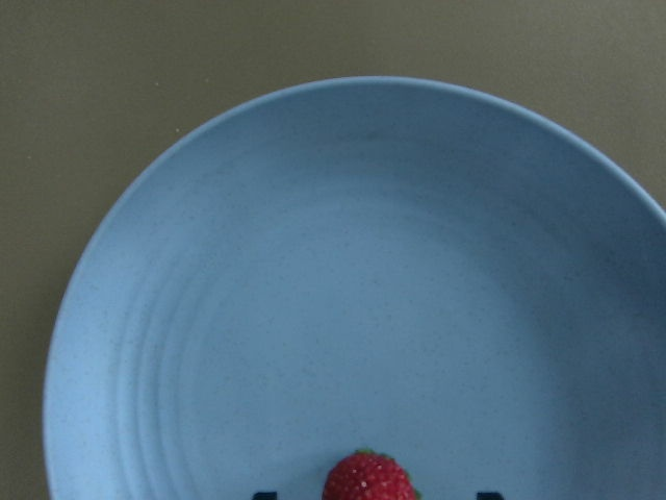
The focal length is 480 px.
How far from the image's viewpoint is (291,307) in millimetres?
186

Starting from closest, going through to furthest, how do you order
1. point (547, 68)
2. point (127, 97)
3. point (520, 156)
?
point (520, 156) → point (547, 68) → point (127, 97)

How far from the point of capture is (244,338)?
0.621 feet

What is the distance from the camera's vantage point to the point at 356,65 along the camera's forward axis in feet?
0.621

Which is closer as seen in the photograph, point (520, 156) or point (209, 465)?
point (520, 156)

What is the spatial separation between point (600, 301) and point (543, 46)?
9.3 cm

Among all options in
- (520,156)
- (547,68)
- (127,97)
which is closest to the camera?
(520,156)

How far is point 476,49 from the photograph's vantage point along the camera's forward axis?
179 mm

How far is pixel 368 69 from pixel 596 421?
14.9 centimetres

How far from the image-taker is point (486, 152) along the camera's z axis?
6.18 inches

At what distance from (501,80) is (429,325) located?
9.3cm

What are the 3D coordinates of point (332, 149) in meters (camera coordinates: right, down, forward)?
(-0.001, -0.036, 0.175)

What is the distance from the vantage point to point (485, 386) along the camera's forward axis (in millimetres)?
169

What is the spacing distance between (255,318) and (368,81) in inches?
3.83

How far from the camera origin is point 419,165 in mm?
170

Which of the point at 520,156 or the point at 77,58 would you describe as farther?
the point at 77,58

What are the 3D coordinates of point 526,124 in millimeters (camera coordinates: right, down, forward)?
(58, -37, 145)

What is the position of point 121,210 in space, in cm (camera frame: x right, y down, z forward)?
(-7.6, -1.3, 17.2)

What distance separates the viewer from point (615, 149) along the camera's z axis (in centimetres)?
16.6

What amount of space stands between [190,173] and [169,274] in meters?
0.041

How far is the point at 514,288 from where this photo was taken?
6.60 inches

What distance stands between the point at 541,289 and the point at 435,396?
0.053 metres

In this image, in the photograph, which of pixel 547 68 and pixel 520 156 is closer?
pixel 520 156
